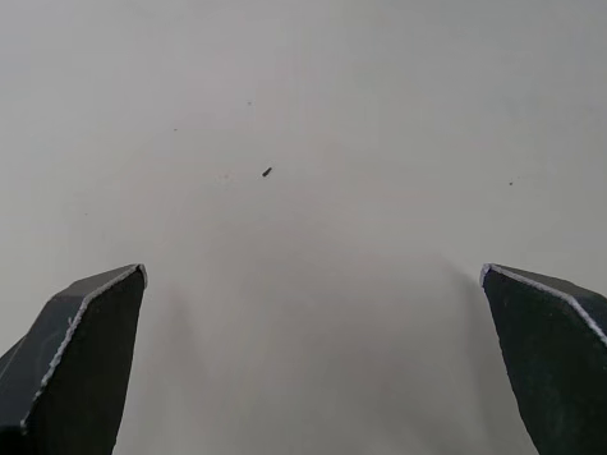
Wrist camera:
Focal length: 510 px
How far does the camera sit from point 234,407? Report lengths in m. Digits only. Answer: 0.109
quick check: point 552,442 or point 277,320 closer to cam? Answer: point 552,442
How far would I have to move to get from point 185,446 to point 234,407 in a straight line? Report lengths in m. Digits only. Answer: 0.013
